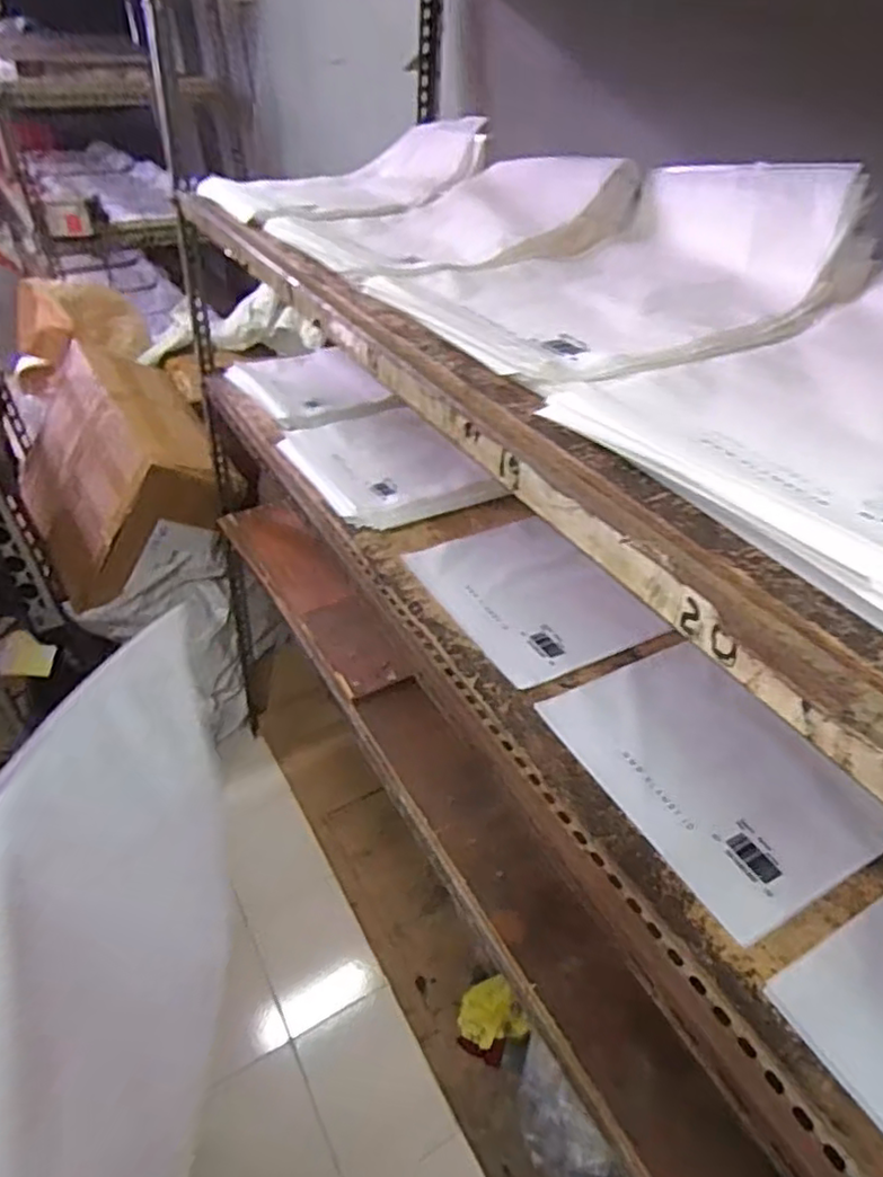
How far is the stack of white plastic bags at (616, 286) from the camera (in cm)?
67.2
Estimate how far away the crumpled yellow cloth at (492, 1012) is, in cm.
145.5
